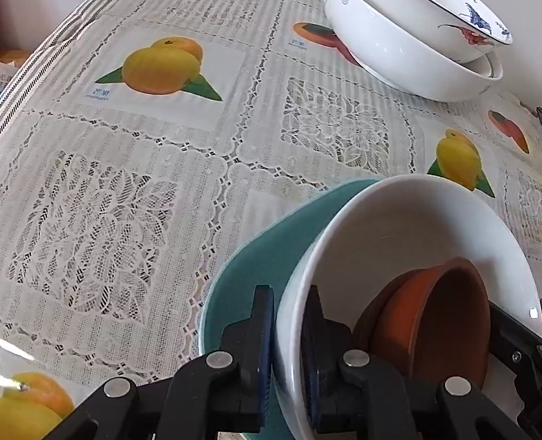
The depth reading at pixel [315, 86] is 23.9 centimetres.
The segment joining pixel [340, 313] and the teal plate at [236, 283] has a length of 4.3 centimetres.
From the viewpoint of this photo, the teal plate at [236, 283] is 12.1 centimetres away.
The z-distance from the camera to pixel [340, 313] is 12.7 centimetres.
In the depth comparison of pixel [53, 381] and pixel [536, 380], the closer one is pixel [536, 380].
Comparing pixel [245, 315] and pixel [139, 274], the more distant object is pixel [139, 274].
